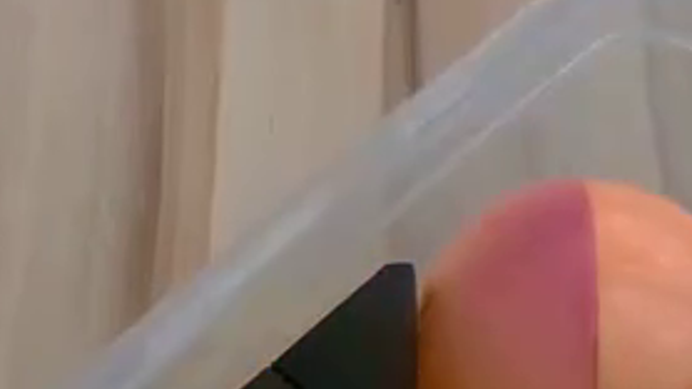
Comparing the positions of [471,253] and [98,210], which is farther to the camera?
[98,210]

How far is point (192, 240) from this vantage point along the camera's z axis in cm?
20.9

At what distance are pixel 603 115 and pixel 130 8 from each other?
0.131 metres

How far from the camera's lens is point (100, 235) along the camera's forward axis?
21.4 cm

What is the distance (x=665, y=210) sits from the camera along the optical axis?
10.4 centimetres

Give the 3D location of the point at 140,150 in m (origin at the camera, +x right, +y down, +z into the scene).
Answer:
(-0.050, -0.011, 0.220)

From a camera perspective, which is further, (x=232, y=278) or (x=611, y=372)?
(x=232, y=278)

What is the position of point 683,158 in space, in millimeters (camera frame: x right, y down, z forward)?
(84, -9, 191)

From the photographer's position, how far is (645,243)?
99 millimetres

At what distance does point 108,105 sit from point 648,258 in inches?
6.47

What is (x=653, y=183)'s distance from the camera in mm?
191

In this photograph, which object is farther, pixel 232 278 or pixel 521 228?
pixel 232 278

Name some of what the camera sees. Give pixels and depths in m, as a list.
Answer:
- peach-pink toy fruit (591, 377): 0.091 m

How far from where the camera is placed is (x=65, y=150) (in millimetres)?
223

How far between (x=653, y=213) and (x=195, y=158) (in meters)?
0.138

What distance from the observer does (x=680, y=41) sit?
7.93 inches

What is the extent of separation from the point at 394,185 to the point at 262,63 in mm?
50

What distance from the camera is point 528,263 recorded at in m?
0.100
